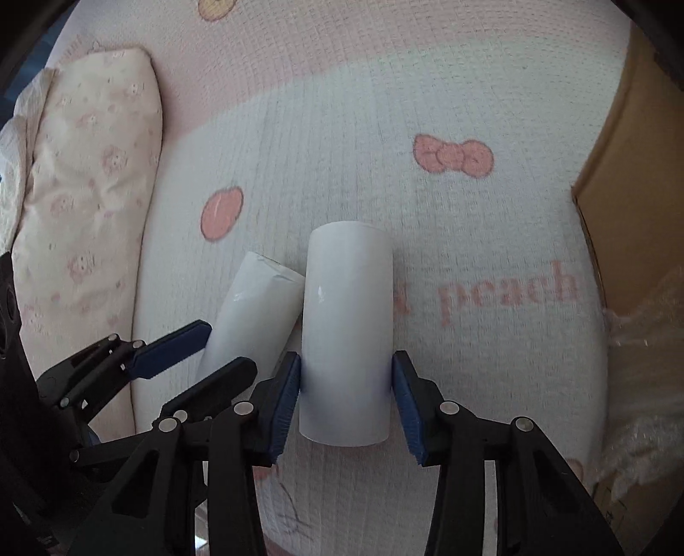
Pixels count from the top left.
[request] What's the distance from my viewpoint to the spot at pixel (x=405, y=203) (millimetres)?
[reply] 143
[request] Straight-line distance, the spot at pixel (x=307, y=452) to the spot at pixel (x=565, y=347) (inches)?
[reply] 6.1
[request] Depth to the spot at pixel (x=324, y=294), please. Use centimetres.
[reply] 11.0
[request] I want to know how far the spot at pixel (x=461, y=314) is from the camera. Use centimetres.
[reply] 12.1
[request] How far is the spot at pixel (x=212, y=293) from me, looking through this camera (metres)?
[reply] 0.182
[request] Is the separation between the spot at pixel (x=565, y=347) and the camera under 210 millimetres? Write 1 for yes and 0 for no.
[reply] 1
